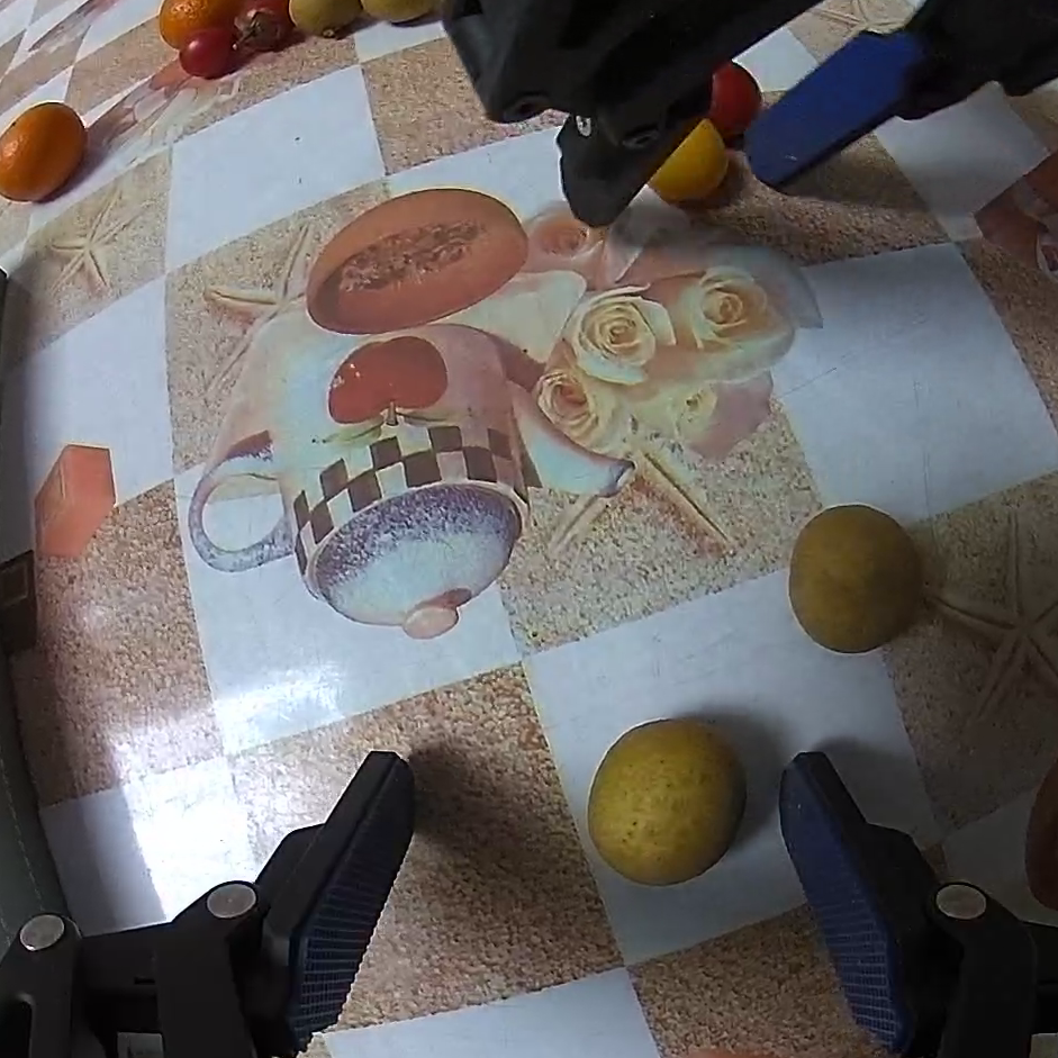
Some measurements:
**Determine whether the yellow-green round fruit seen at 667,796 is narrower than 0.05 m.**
Yes.

